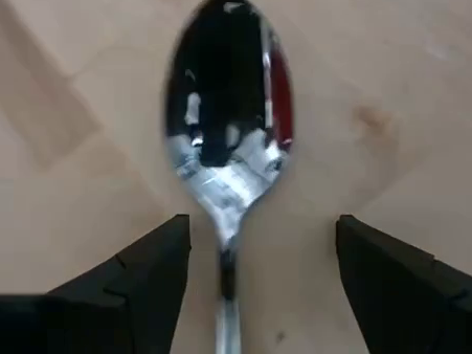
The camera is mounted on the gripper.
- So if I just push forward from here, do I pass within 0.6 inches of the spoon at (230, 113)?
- Nope
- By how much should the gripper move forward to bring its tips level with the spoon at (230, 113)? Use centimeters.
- 0.6 centimeters
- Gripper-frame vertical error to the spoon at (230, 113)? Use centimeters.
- 3.5 centimeters up
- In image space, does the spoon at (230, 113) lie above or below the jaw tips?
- Above
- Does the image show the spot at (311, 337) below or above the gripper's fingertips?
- Below
